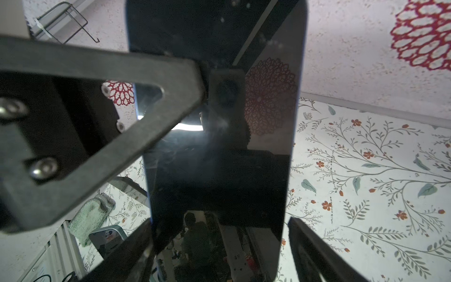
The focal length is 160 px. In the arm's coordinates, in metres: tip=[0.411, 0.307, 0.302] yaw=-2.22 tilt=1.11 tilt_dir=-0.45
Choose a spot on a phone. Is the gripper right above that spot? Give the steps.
Phone: at (107, 237)
Going straight down, the gripper lands at: (224, 228)
Error right in the picture ≈ -0.258 m
Error up in the picture ≈ 0.010 m (measured parallel to the ground, though from here the point appears below the landing spot)
Picture right, in the arm's axes = (cos(yaw), sin(yaw)) = (cos(-2.22), sin(-2.22)) = (-0.605, -0.797)
Picture up, in the arm's axes = (-sin(yaw), cos(yaw)) = (0.797, -0.605)
Move = error right × picture right + error up × picture up = -0.258 × (-0.605, -0.797) + 0.010 × (0.797, -0.605) = (0.164, 0.200) m
New position = tip + move = (0.411, 0.307) + (0.164, 0.200) = (0.575, 0.507) m
Distance to move = √(0.164² + 0.200²) = 0.259 m
Lined up (within 0.02 m)? 0.259 ≥ 0.02, so no
